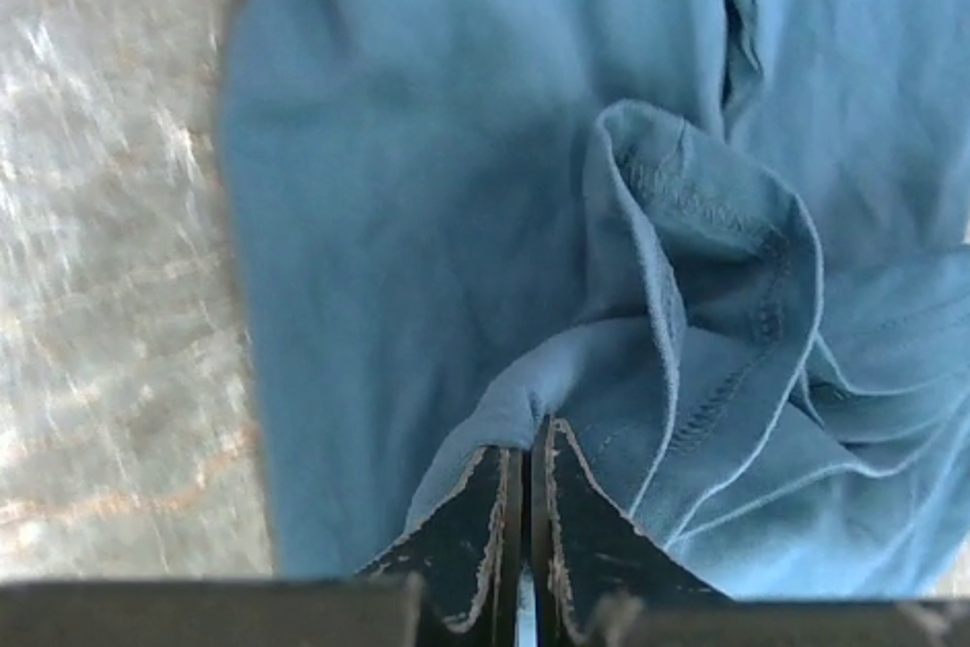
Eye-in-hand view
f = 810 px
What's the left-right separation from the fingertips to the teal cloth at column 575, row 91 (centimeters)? 1.0 centimeters right.
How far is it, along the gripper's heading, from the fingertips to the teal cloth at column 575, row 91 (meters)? 0.081 meters.
